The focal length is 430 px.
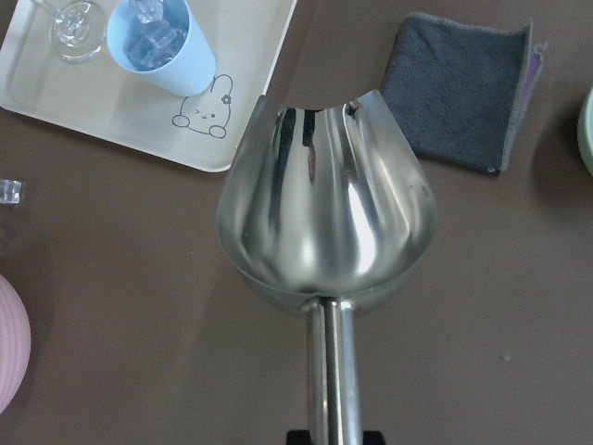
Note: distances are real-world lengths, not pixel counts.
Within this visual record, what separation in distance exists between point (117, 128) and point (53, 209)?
0.110 metres

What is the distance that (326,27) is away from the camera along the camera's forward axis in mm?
413

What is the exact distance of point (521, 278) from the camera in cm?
36.4

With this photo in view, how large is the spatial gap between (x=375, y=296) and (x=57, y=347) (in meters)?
0.387

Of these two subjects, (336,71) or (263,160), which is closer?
(263,160)

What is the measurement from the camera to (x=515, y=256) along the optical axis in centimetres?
36.6

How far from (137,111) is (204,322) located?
22.4cm

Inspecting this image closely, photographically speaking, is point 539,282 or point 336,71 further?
point 336,71

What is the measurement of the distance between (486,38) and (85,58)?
1.320ft

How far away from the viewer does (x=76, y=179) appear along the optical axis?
450 mm

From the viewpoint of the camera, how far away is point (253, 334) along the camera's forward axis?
0.402m

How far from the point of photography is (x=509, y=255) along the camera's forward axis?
367 mm

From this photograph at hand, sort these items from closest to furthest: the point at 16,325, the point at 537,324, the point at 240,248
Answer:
the point at 240,248 < the point at 537,324 < the point at 16,325

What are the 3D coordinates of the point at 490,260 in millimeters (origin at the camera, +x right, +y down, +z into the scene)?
(166, 34, 369)

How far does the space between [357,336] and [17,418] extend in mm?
363

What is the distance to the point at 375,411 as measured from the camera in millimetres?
377

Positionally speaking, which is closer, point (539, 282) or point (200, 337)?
point (539, 282)

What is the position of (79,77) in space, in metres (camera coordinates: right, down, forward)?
(-0.234, -0.154, 0.458)

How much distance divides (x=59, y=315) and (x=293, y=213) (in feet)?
1.175

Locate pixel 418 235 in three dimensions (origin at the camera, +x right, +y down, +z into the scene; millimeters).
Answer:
(54, 7, 191)

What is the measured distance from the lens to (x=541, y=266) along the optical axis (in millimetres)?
362

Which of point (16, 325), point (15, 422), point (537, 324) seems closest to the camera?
point (537, 324)

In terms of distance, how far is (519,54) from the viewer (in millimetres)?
368
